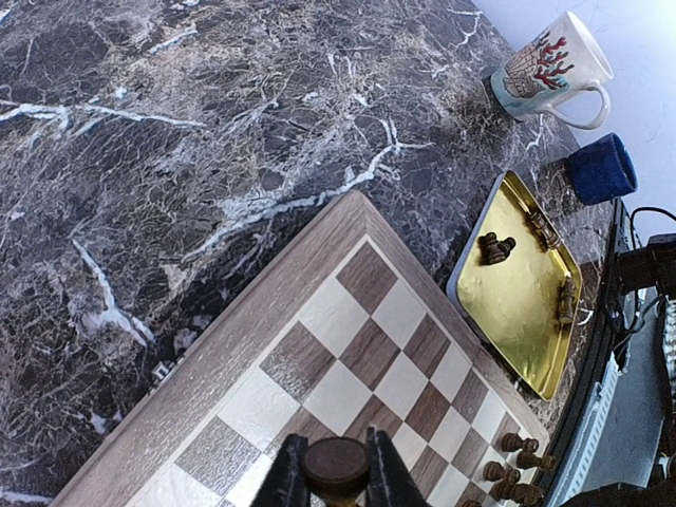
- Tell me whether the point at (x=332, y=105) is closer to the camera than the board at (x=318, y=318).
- nope
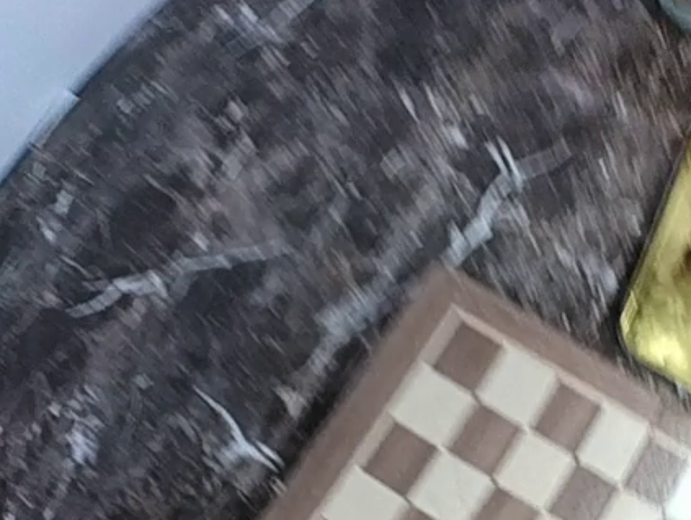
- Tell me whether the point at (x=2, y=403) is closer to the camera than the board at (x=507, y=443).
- nope
